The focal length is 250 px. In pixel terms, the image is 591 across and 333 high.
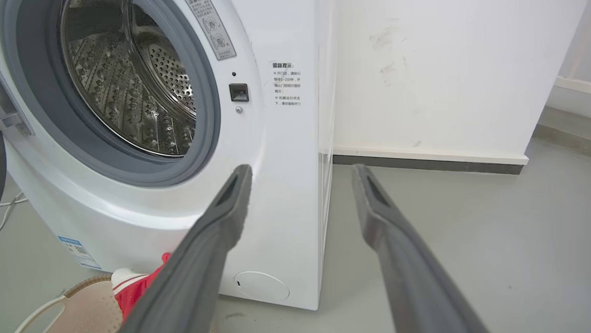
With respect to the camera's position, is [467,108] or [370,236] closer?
[370,236]

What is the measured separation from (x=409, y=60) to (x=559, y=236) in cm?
65.9

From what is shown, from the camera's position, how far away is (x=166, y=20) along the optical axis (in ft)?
0.91

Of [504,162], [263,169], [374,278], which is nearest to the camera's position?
[263,169]

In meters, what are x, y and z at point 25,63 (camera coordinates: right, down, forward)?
(-0.410, -0.156, 0.361)

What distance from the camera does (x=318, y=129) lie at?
0.31m

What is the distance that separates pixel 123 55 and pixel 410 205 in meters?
0.95

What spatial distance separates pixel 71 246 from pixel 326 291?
0.61 metres

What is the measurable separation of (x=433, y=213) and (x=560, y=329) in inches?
14.56

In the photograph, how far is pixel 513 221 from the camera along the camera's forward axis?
733 mm

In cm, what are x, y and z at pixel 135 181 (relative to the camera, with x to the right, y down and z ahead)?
(-28.0, 2.5, 44.1)

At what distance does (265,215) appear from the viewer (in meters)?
0.40

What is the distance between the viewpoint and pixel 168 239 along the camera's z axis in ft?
1.60

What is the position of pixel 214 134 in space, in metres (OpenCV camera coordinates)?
(-0.114, -0.046, 0.356)

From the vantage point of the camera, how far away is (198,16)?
271mm

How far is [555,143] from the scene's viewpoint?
41.69 inches

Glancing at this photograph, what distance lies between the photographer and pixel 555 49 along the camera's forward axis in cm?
66.6

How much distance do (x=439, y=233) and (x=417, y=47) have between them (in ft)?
1.81

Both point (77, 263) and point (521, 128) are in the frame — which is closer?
point (77, 263)

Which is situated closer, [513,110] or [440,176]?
[513,110]

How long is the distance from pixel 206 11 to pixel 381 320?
0.63m

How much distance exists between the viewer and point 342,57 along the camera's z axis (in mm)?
804

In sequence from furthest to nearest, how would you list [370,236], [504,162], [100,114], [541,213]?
[504,162]
[541,213]
[100,114]
[370,236]
